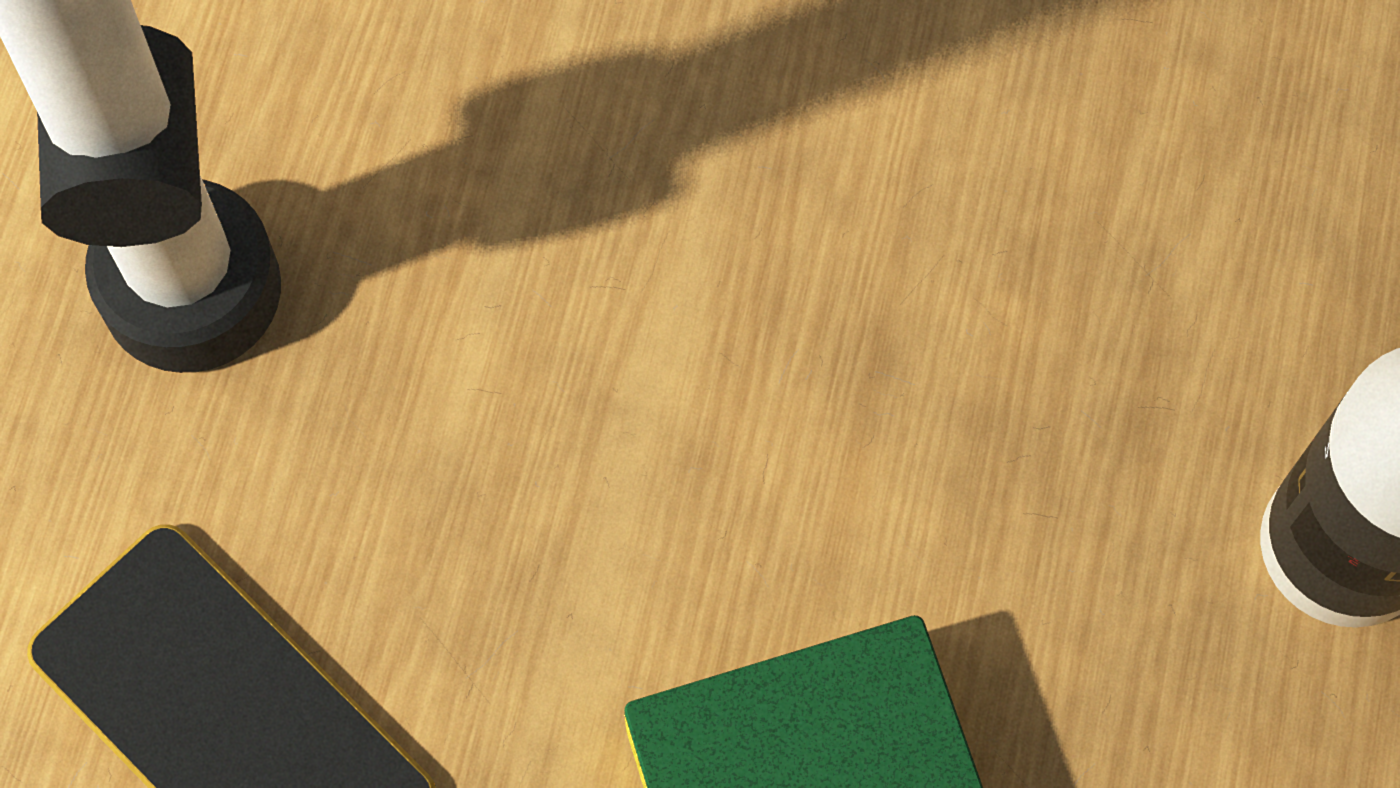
What's the camera's distance to the point at 240,785?
(A) 90 cm
(B) 31 cm
(C) 52 cm
(D) 153 cm
A

At what distance from the camera does the point at 240,269 appear?
(A) 171 cm
(B) 94 cm
B

Camera-to-point at 158,66 range?
(A) 58 cm
(B) 83 cm
B

Find the distance between the point at 140,337 and the camera.
(A) 93 cm
(B) 133 cm
A

distance camera the point at 781,755
(A) 88 cm
(B) 51 cm
A

What distance is there between the point at 240,269 and the point at 781,755?
(A) 28 cm
(B) 56 cm
A

